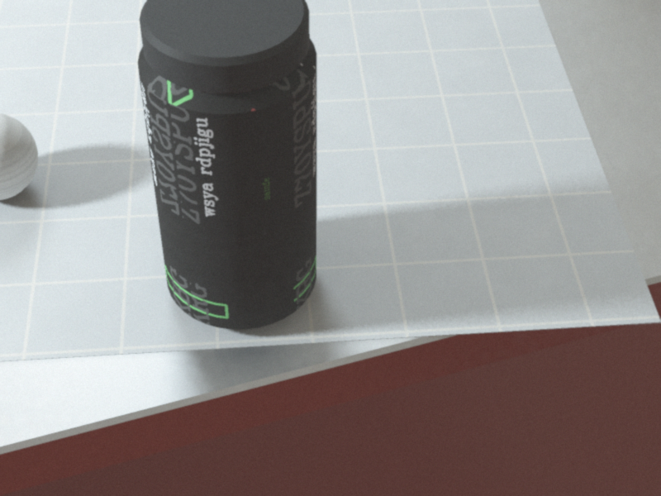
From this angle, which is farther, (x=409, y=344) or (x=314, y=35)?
(x=314, y=35)

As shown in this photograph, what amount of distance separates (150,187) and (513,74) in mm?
201

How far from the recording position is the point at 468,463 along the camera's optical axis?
1247 millimetres

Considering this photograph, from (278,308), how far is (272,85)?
0.11 meters

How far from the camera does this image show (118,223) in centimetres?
51.9

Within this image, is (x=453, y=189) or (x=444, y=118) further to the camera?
(x=444, y=118)

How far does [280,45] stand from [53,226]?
0.597ft

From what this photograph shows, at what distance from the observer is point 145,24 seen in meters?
0.39

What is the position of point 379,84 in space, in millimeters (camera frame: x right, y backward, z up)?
(25, -594, 85)

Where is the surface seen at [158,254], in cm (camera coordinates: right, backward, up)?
(-7.6, -50.6, -0.3)

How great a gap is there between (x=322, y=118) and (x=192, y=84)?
0.637 ft

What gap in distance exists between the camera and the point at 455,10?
2.109 feet

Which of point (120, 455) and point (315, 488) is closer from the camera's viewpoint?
point (120, 455)

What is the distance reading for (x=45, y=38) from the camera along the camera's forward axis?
62.0 cm

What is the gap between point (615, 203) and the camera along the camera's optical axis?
0.53 m

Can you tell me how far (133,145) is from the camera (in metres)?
0.56

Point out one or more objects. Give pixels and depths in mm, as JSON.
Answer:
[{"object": "jar", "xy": [233, 155], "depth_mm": 401}]

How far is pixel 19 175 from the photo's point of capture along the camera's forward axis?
511mm
